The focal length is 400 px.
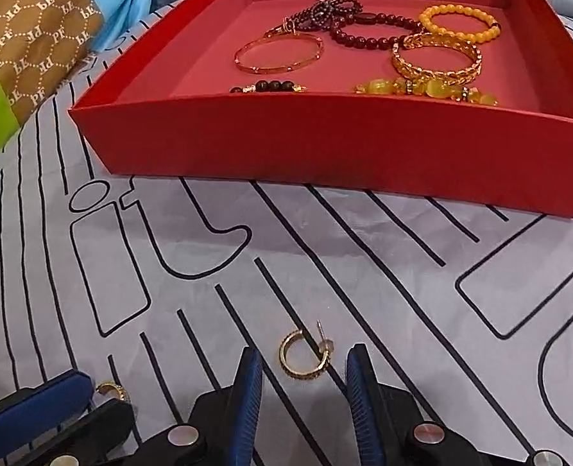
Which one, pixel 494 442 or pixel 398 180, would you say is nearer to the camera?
pixel 494 442

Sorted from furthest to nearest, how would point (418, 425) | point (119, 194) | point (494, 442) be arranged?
point (119, 194)
point (494, 442)
point (418, 425)

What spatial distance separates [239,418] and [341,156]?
105 mm

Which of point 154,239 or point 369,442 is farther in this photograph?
point 154,239

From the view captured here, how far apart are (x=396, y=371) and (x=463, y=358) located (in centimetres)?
2.3

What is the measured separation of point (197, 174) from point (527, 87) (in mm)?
193

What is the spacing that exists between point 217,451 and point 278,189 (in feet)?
0.402

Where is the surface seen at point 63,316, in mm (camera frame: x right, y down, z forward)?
(-103, 36, 160)

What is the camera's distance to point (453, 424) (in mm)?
107

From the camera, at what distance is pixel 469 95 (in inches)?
7.33

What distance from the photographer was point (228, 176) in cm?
18.5

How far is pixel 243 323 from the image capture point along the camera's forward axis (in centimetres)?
14.2

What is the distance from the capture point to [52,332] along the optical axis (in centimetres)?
15.6

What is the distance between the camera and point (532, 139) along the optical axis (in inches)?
4.54

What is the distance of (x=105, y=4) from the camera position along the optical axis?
1.150 ft

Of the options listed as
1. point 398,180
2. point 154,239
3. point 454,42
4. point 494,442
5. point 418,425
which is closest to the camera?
point 418,425

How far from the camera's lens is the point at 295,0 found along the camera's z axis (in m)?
0.314

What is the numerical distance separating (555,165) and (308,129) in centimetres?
9.4

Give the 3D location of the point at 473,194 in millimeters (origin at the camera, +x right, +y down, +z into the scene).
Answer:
(75, -16, 147)

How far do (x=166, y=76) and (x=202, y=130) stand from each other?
10.9 centimetres

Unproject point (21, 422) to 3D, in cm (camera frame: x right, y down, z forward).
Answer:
(-9.5, 6.4, 10.6)

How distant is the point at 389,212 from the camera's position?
0.158 metres
